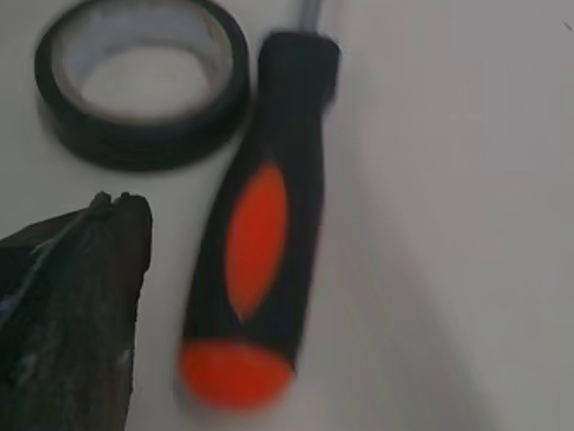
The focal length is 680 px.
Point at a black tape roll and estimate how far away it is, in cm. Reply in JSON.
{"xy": [114, 21], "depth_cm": 17.7}
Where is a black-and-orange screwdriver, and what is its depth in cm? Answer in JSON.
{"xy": [253, 276], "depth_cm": 13.2}
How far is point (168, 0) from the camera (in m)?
0.181
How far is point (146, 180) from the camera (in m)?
0.162
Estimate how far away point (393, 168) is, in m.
0.172
